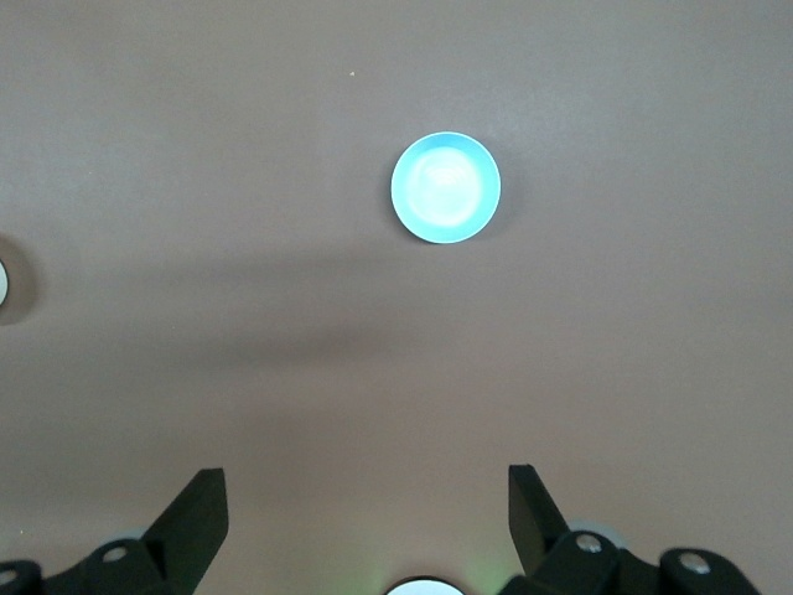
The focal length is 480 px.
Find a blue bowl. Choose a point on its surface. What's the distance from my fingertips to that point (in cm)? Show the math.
Where the fingertips would meet: at (368, 474), depth ≈ 16.4 cm
Blue bowl: at (446, 187), depth ≈ 56.1 cm
Ahead = object depth - fingertip depth = 56.1 - 16.4 = 39.7 cm
Right of the fingertips ≈ 6.6 cm
Down from the fingertips ≈ -19.0 cm
Straight-line distance = sqrt(ahead^2 + right^2 + down^2) = sqrt(39.7^2 + 6.6^2 + (-19.0)^2) = 44.5 cm
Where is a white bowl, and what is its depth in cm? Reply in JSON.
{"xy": [4, 283], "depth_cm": 59.7}
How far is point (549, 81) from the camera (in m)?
0.532
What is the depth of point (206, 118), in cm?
55.6
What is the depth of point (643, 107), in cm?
53.3
